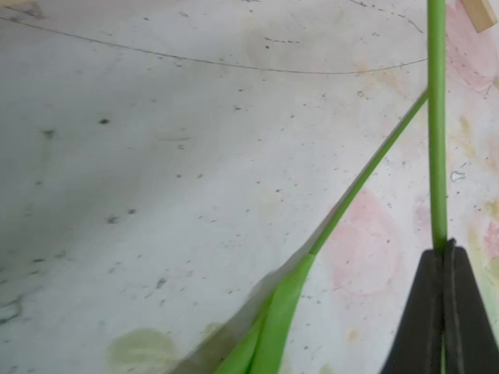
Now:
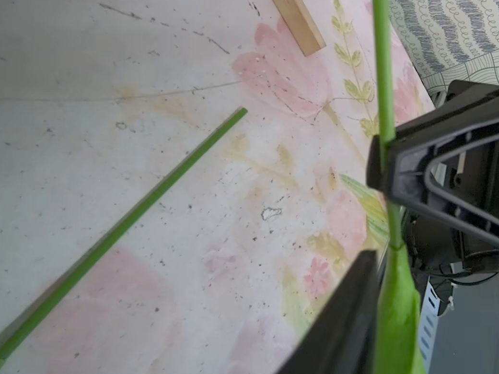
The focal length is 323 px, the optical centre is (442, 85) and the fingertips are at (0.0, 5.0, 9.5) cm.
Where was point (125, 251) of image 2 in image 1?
[368, 192]
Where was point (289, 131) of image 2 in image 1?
[468, 103]
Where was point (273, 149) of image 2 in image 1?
[457, 119]
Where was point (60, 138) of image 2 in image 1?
[329, 102]
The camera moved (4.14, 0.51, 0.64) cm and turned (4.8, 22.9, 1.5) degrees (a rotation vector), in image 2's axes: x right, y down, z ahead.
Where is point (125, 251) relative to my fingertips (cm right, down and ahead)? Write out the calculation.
Match in image 1: (368, 192)
Lens distortion: small
Corrected for the turn = (368, 192) rotated by (-4.8, -22.9, -1.5) degrees = (207, 253)
Shift in x = 207 - 125 = 82 px
Pixels from centre = 207 - 442 = -235 px
Depth = (focal length × move right - pixels from centre × move ahead) / shift = (323 × 4.14 - (-235) × 0.64) / 82 = (1337.22 - (-150.4)) / 82 = 1487.62 / 82 = 18.1 cm
Right of the camera ≈ -17.8 cm
Down from the camera ≈ 8.8 cm
Offset = (right, down, depth) - fingertips = (-17.8, 8.8, 18.1) - (0.0, 5.0, 9.5) = (-17.8, 3.8, 8.6) cm
Between the fingers? no
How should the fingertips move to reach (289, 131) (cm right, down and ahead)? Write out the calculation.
Match in image 1: (468, 103)
Lens distortion: small
Corrected for the turn = (468, 103) rotated by (-4.8, -22.9, -1.5) degrees = (336, 133)
Shift in x = 336 - 289 = 47 px
Pixels from centre = 336 - 442 = -106 px
Depth = (focal length × move right - pixels from centre × move ahead) / shift = (323 × 4.14 - (-106) × 0.64) / 47 = (1337.22 - (-67.84)) / 47 = 1405.06 / 47 = 29.9 cm
Right of the camera ≈ -14.2 cm
Down from the camera ≈ 4.0 cm
Offset = (right, down, depth) - fingertips = (-14.2, 4.0, 29.9) - (0.0, 5.0, 9.5) = (-14.2, -1.0, 20.4) cm
Between the fingers? no
